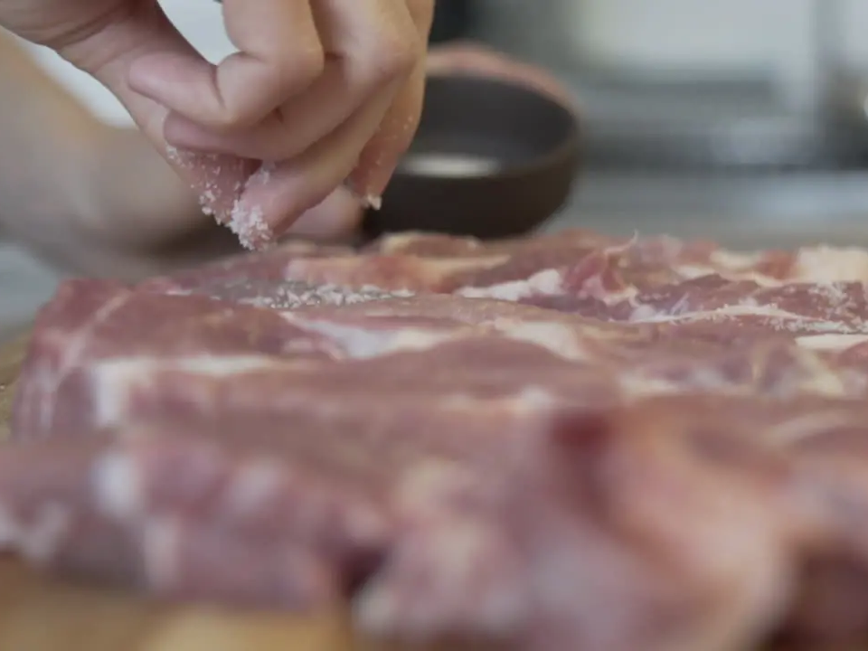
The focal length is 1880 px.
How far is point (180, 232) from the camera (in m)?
0.662
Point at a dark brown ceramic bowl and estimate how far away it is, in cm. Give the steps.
Position in the image: (482, 161)
Opposite edges: (363, 219), (577, 119)
Size in pixels = √((577 − 363)² + (219 − 119)²) = 236 px
Actual size ≈ 7.8 cm
Depth = focal length × actual size / size in pixels = 1880 × 7.8 / 236 = 62.1 cm
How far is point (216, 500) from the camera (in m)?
0.380
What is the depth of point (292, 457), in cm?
38.2
